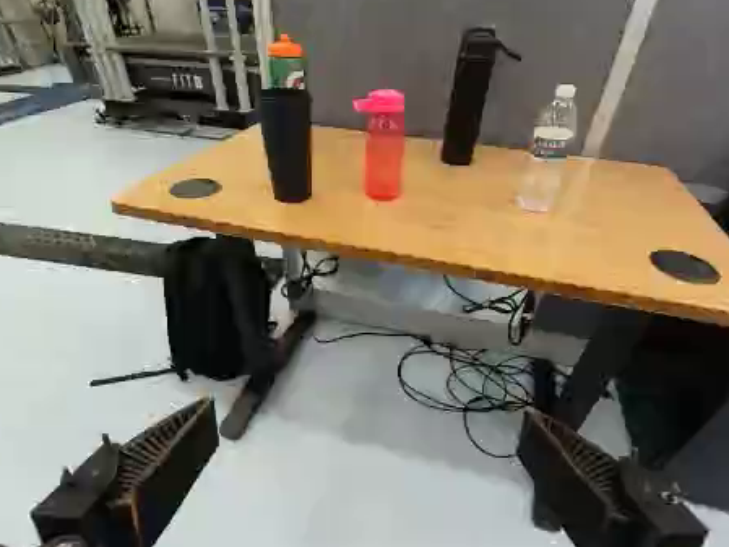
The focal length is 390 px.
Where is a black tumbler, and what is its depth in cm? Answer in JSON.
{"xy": [284, 107], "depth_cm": 58.1}
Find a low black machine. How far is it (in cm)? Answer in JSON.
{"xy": [109, 512], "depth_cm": 11.3}
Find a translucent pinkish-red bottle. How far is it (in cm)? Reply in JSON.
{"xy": [382, 106], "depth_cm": 61.0}
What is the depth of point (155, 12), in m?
5.98
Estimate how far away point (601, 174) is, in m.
0.85
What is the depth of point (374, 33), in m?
0.93
